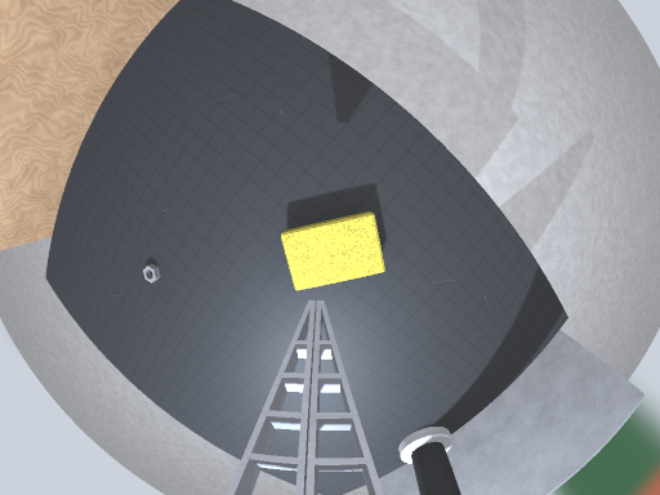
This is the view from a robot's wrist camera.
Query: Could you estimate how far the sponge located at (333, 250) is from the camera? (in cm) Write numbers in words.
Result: Twenty-three centimetres
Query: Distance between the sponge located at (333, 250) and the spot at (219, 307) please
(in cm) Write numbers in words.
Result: Sixteen centimetres
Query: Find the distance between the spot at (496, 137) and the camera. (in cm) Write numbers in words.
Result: One hundred six centimetres
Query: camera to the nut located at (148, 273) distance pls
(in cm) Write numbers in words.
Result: Twenty-seven centimetres
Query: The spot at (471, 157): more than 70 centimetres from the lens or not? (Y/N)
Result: Y
